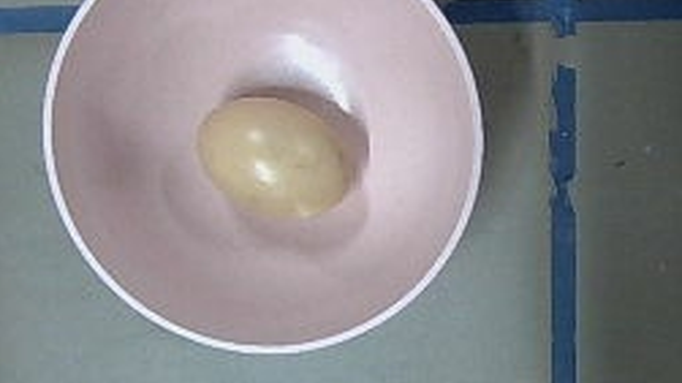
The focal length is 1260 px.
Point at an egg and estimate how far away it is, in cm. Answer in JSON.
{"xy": [270, 153], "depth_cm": 45.8}
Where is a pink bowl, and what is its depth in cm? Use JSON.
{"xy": [229, 9], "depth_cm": 47.0}
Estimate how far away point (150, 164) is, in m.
0.479
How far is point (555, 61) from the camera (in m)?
0.490
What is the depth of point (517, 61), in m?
0.491
